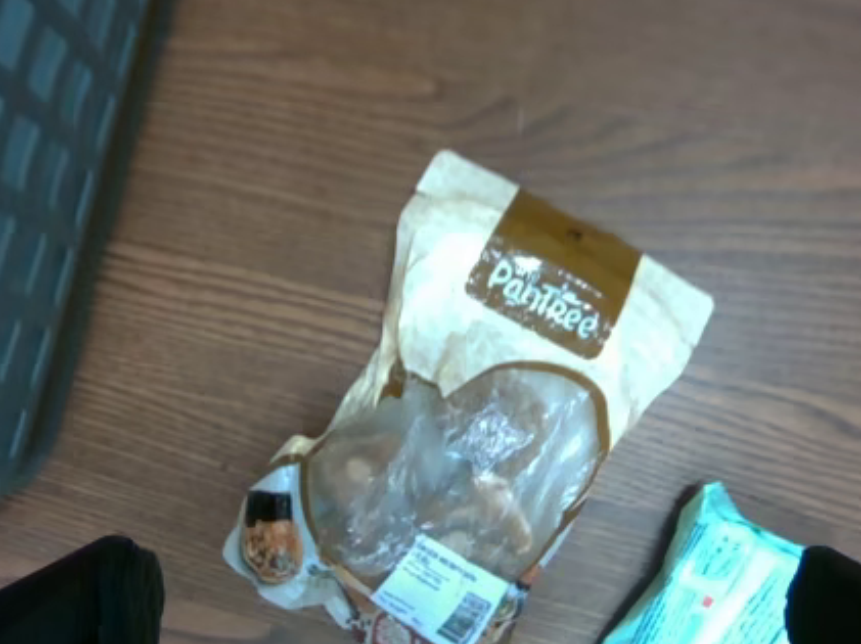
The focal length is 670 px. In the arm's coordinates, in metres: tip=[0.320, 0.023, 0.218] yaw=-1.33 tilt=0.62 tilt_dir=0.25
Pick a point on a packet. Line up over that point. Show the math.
Packet: at (410, 512)
Spot straight below the gripper: (468, 493)
Gap right in the picture ≈ -0.025 m
Gap up in the picture ≈ -0.008 m
Picture right, in the arm's axes = (cos(yaw), sin(yaw)) = (cos(-1.33), sin(-1.33)) = (0.238, -0.971)
Picture up, in the arm's axes = (-sin(yaw), cos(yaw)) = (0.971, 0.238)
Move = gap right * picture right + gap up * picture up = -0.025 * (0.238, -0.971) + (-0.008) * (0.971, 0.238) = (-0.014, 0.022) m
Target = tip + move = (0.320, 0.023) + (-0.014, 0.022) = (0.306, 0.045) m
Distance to move = sqrt((-0.014)^2 + 0.022^2) = 0.026 m
Already lined up (within 0.02 m)? 0.026 >= 0.02, so no
